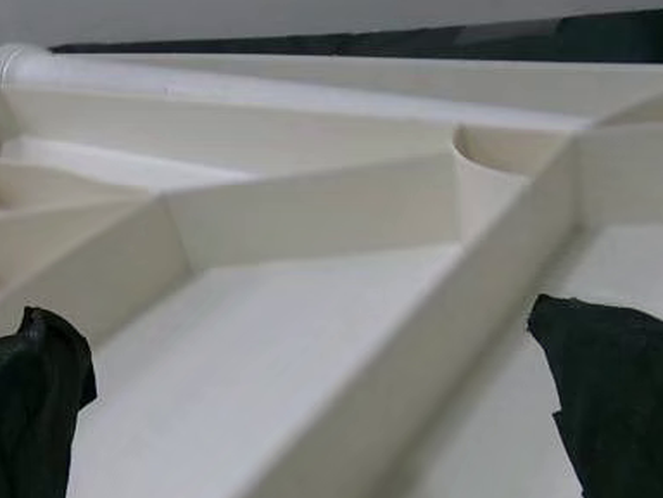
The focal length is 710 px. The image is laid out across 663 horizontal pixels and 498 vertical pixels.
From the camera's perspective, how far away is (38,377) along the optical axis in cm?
8.1

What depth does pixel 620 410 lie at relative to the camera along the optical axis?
0.280 ft

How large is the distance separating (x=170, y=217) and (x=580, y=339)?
0.19 m

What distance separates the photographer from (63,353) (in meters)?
0.09

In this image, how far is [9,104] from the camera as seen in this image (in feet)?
1.46

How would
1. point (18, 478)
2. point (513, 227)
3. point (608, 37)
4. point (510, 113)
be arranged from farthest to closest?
point (608, 37) → point (510, 113) → point (513, 227) → point (18, 478)

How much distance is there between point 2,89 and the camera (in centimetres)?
43.7

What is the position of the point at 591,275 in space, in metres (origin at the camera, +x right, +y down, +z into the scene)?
(0.077, 0.008, 0.216)

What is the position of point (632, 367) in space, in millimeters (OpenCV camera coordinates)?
(34, 14, 84)

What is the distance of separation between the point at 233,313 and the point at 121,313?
42 mm

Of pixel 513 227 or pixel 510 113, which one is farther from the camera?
pixel 510 113

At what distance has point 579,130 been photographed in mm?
240

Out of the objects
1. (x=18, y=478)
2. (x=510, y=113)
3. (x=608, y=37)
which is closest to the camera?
(x=18, y=478)

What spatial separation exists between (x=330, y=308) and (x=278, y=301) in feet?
0.06

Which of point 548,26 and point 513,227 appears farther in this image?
point 548,26

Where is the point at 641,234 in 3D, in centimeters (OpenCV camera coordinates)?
(9.7, -0.4, 23.0)

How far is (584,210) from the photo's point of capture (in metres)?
0.24

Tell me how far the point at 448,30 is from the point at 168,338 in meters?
0.32

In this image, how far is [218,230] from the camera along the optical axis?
0.862ft

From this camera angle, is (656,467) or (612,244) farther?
(612,244)

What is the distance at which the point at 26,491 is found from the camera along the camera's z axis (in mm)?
75

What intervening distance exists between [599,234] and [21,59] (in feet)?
1.23

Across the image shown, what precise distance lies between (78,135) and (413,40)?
0.22m
